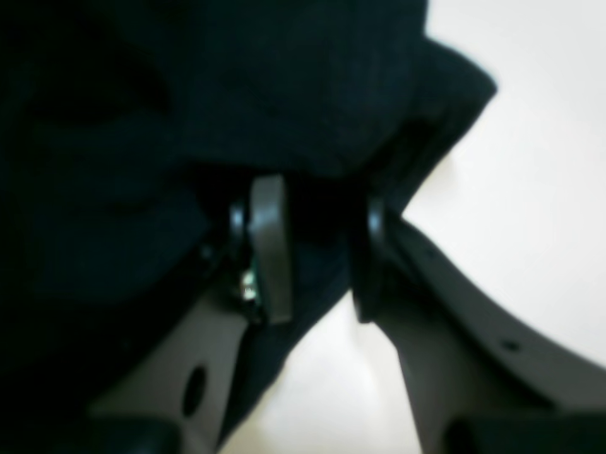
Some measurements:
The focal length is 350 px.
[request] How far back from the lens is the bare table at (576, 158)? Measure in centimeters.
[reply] 12.0 centimeters
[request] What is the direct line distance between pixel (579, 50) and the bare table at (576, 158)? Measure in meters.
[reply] 0.036 meters
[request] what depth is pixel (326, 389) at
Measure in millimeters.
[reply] 125 millimeters
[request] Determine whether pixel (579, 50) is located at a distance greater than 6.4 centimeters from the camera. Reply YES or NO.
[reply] YES
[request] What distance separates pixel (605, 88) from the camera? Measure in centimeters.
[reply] 11.5 centimeters
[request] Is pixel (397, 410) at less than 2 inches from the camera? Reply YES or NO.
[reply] NO
